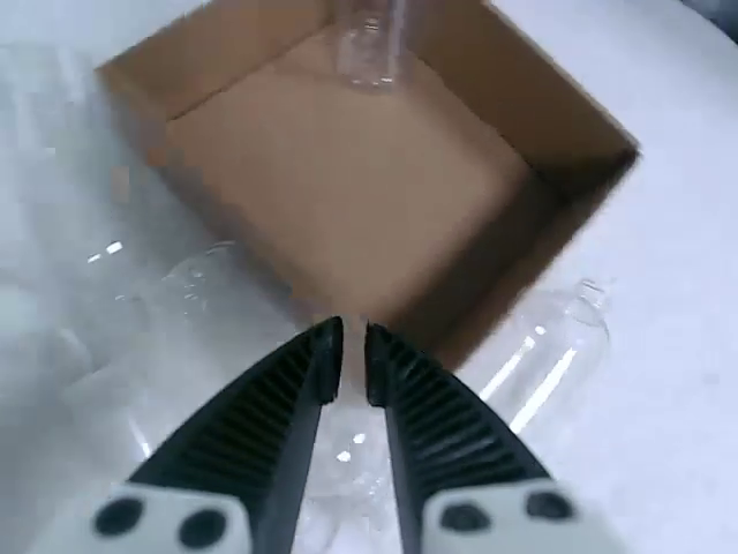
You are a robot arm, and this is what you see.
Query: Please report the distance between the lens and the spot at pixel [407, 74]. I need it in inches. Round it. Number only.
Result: 13
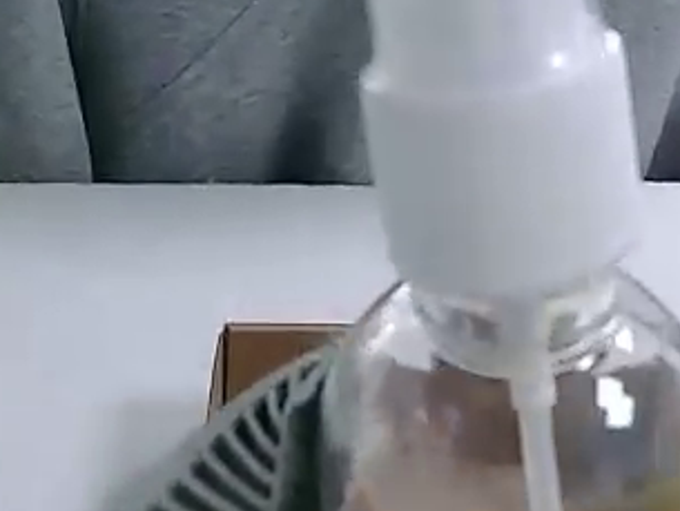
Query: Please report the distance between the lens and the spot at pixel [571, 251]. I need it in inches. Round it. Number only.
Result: 4
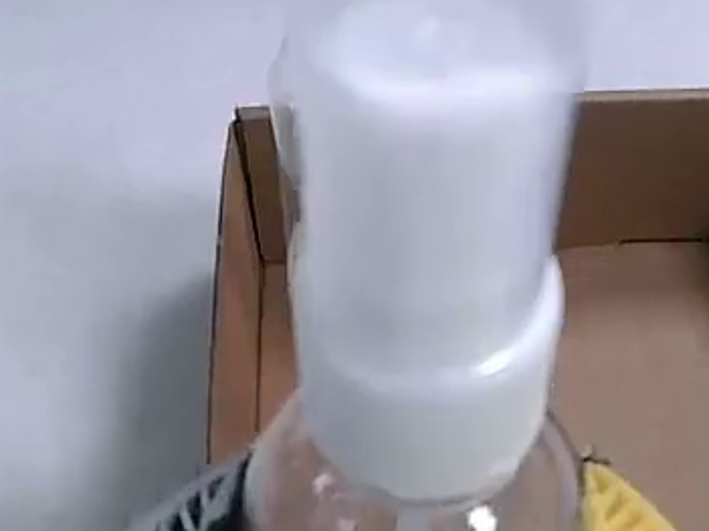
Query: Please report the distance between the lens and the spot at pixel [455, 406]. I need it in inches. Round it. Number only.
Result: 4
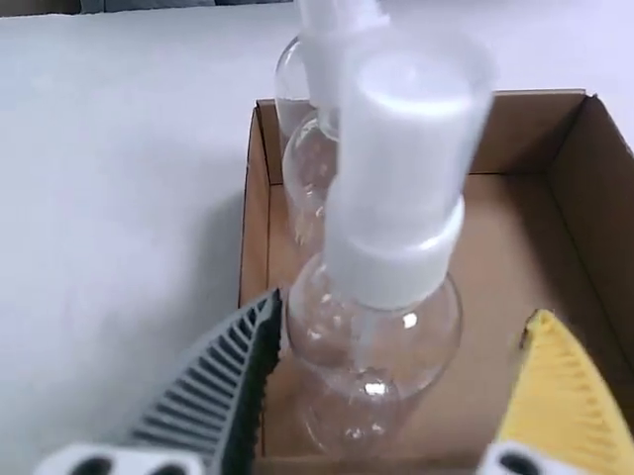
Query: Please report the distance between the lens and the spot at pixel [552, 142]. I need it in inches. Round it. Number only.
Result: 10
